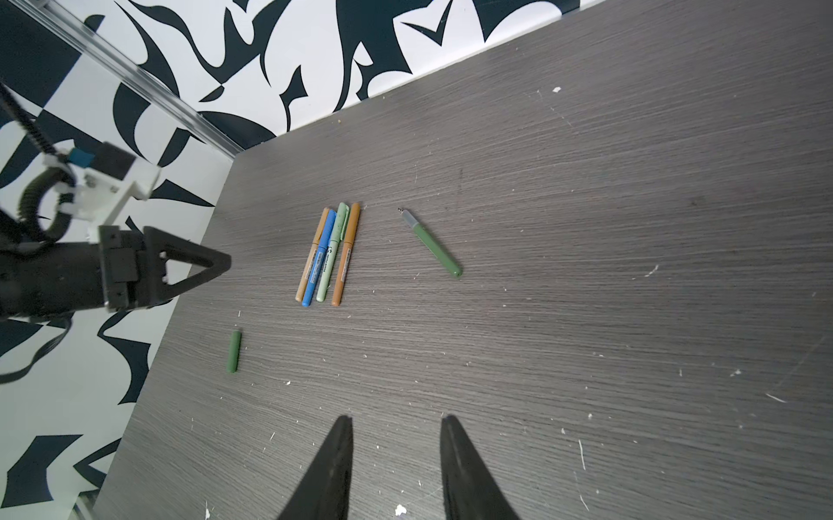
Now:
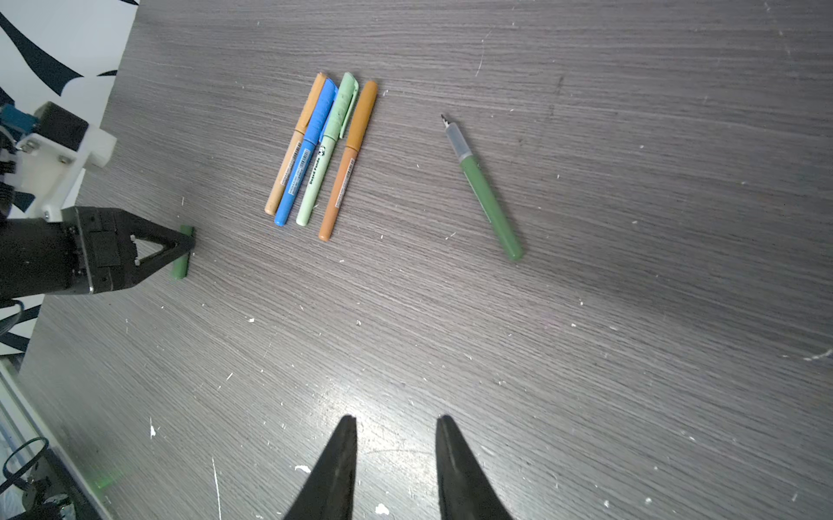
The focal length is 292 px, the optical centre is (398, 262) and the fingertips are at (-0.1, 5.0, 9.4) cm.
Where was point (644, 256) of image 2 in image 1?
[533, 248]
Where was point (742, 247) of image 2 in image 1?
[585, 224]
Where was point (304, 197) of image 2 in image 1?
[320, 282]
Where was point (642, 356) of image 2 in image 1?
[552, 310]
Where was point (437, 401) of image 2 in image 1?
[427, 395]
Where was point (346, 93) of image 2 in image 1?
[341, 213]
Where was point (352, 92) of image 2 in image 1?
[345, 212]
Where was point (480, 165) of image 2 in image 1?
[425, 228]
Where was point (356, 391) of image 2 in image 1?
[369, 410]
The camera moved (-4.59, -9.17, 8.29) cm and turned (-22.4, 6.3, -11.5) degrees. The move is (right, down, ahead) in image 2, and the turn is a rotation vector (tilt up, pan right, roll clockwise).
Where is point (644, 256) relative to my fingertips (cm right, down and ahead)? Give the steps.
In image 1: (533, 248)
Lens distortion: small
With the camera's turn undone = (533, 248) rotated by (22.4, -6.3, 11.5) degrees = (517, 156)
Parallax in x = 517 - 644 = -127 px
Pixels from centre = 517 - 398 = 119 px
Depth = (focal length · move right - pixels from centre · move ahead) / parallax = (292 · (-4.59) - 119 · 8.29) / (-127) = (-1340.28 - 986.51) / (-127) = -2326.79 / (-127) = 18.3 cm
Right of the camera ≈ 15.6 cm
Down from the camera ≈ -0.4 cm
Offset = (right, down, depth) - fingertips = (15.6, -0.4, 18.3) - (-0.1, 5.0, 9.4) = (15.7, -5.4, 8.9) cm
Is that point where the fingertips would close? no
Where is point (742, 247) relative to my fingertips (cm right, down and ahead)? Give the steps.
In image 1: (585, 224)
Lens distortion: small
With the camera's turn undone = (585, 224) rotated by (22.4, -6.3, 11.5) degrees = (575, 142)
Parallax in x = 575 - 742 = -167 px
Pixels from centre = 575 - 398 = 177 px
Depth = (focal length · move right - pixels from centre · move ahead) / parallax = (292 · (-4.59) - 177 · 8.29) / (-167) = (-1340.28 - 1467.33) / (-167) = -2807.61 / (-167) = 16.8 cm
Right of the camera = (x - centre x) · depth / focal length = (742 - 398) · 16.8 / 292 = 19.8 cm
Down from the camera = (y - centre y) · depth / focal length = (247 - 262) · 16.8 / 292 = -0.9 cm
Offset = (right, down, depth) - fingertips = (19.8, -0.9, 16.8) - (-0.1, 5.0, 9.4) = (19.9, -5.9, 7.4) cm
Is that point where the fingertips would close? no
